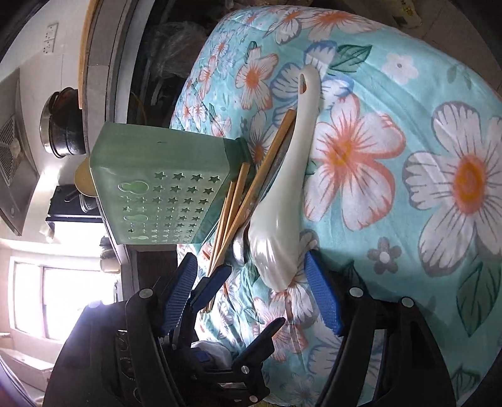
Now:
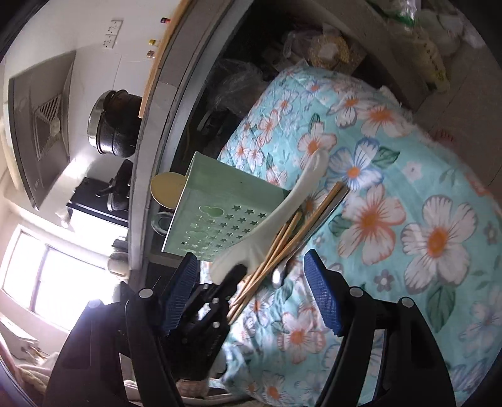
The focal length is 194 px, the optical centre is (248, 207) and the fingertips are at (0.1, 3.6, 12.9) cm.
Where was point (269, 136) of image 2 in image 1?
[208, 85]
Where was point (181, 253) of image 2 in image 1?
[135, 242]
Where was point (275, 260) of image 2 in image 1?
[231, 230]
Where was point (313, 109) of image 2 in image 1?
[249, 37]
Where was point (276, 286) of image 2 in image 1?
[240, 263]
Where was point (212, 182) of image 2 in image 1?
[121, 151]
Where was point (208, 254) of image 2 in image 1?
[162, 236]
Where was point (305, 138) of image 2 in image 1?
[241, 71]
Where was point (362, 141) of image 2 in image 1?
[311, 48]
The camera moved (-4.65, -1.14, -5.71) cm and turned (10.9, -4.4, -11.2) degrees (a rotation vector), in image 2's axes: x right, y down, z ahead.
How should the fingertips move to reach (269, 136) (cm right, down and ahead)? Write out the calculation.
In image 1: (208, 85)
Lens distortion: too large to triangulate
Depth by eye ≈ 33.3 cm
Right of the camera ≈ 3.8 cm
Down from the camera ≈ -12.8 cm
Offset = (right, down, depth) − fingertips = (3.8, -12.8, 33.3) − (0.1, 3.6, 12.9) = (3.7, -16.4, 20.4) cm
Between the fingers? no
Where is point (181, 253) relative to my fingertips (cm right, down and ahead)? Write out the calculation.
In image 1: (135, 242)
Lens distortion: too large to triangulate
Depth by eye ≈ 30.6 cm
Right of the camera ≈ -11.4 cm
Down from the camera ≈ 7.8 cm
Offset = (right, down, depth) − fingertips = (-11.4, 7.8, 30.6) − (0.1, 3.6, 12.9) = (-11.5, 4.2, 17.7) cm
Between the fingers? no
